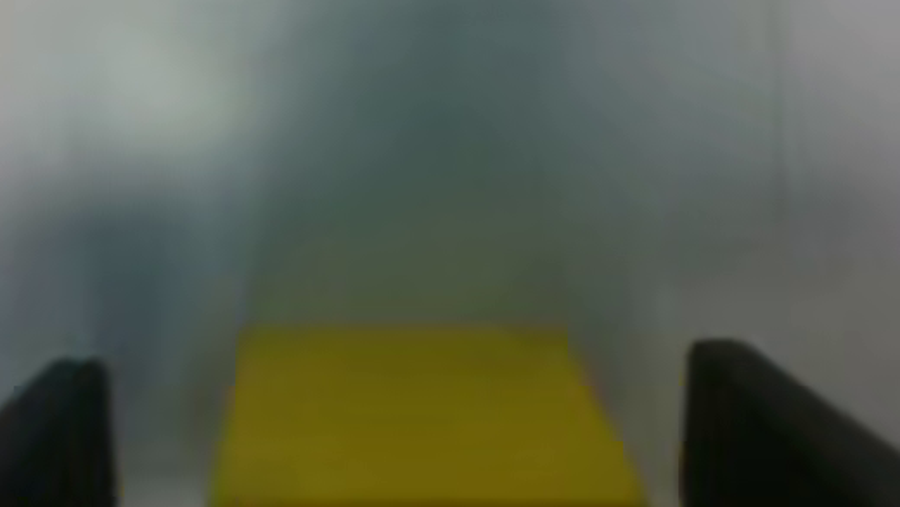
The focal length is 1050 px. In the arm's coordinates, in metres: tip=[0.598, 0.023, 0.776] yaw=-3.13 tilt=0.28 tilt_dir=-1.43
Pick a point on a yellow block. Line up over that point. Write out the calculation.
Yellow block: at (424, 440)
Spot straight below the gripper: (371, 400)
Gap right in the picture ≈ 0.004 m
Gap up in the picture ≈ 0.003 m
Picture right, in the arm's axes = (cos(yaw), sin(yaw)) = (cos(-3.13), sin(-3.13)) = (-1.000, -0.012)
Picture up, in the arm's axes = (-sin(yaw), cos(yaw)) = (0.012, -1.000)
Move = gap right * picture right + gap up * picture up = 0.004 * (-1.000, -0.012) + 0.003 * (0.012, -1.000) = (-0.004, -0.003) m
New position = tip + move = (0.598, 0.023) + (-0.004, -0.003) = (0.594, 0.020) m
Distance to move = sqrt((-0.004)^2 + (-0.003)^2) = 0.005 m
Lined up before moving (within 0.02 m)? 0.005 < 0.02, so yes
